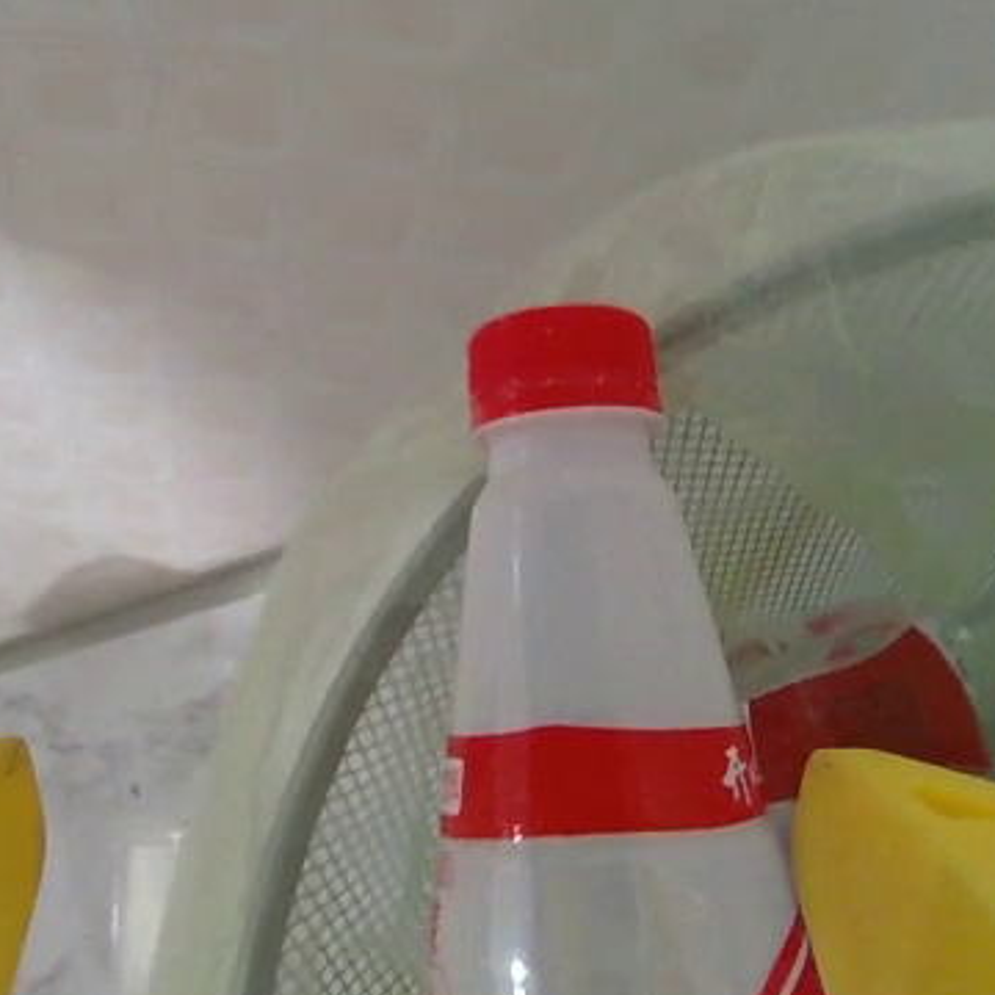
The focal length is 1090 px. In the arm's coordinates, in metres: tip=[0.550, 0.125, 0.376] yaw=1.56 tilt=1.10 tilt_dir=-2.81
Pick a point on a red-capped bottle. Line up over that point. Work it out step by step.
Red-capped bottle: at (595, 733)
Where the gripper would land: (681, 884)
Error right in the image ≈ -0.007 m
Error up in the image ≈ 0.018 m
Image right, in the arm's axes = (cos(yaw), sin(yaw)) = (cos(1.56), sin(1.56)) = (0.011, 1.000)
Image up, in the arm's axes = (-sin(yaw), cos(yaw)) = (-1.000, 0.011)
Move = error right × image right + error up × image up = -0.007 × (0.011, 1.000) + 0.018 × (-1.000, 0.011) = (-0.018, -0.007) m
Target = tip + move = (0.550, 0.125) + (-0.018, -0.007) = (0.532, 0.118) m
Length of the move = √((-0.018)² + (-0.007)²) = 0.019 m
Already lined up (within 0.02 m)? 0.019 < 0.02, so yes
